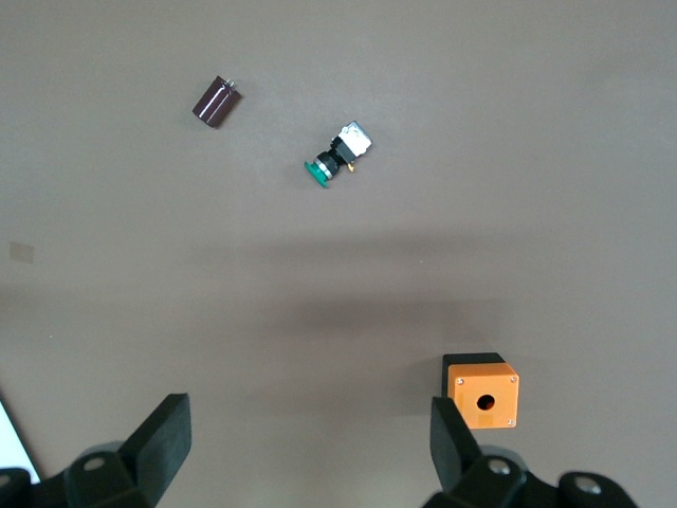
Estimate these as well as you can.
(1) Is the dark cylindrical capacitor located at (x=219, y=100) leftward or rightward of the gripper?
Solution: left
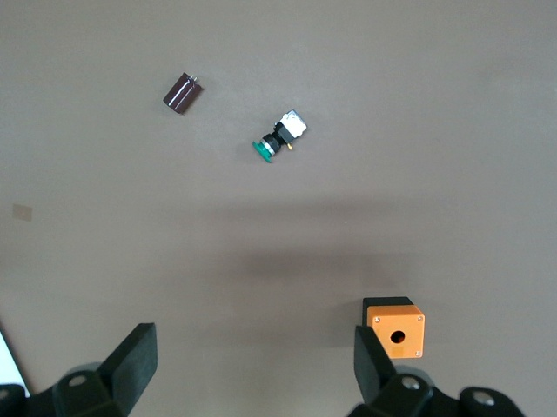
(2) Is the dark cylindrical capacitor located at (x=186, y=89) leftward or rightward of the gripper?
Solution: left
